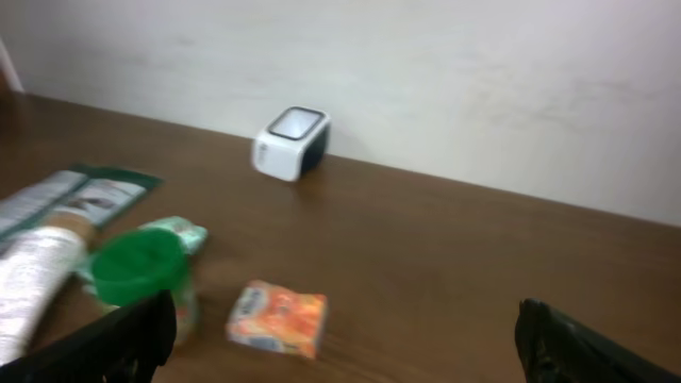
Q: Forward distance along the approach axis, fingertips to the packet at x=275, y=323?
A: 14.3 cm
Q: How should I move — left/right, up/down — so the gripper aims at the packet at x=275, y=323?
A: Left by 5.3 cm, down by 15.0 cm
